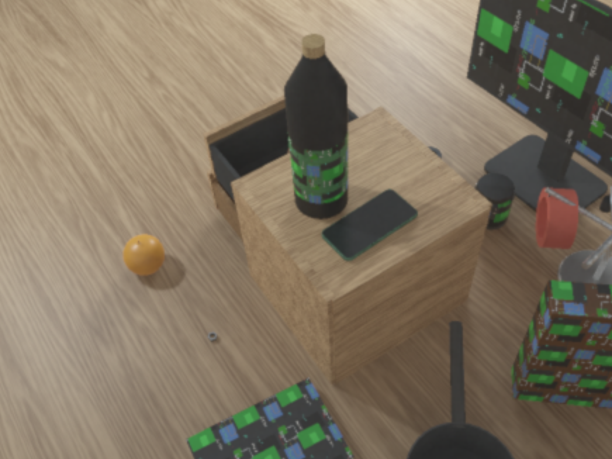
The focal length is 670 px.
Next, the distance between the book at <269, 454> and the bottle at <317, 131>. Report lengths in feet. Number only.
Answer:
1.8
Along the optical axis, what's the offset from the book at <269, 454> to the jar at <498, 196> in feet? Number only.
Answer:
0.7
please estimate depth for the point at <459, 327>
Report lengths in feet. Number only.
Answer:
3.7
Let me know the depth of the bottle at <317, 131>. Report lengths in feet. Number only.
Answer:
3.1
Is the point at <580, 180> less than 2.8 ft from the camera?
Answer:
No.
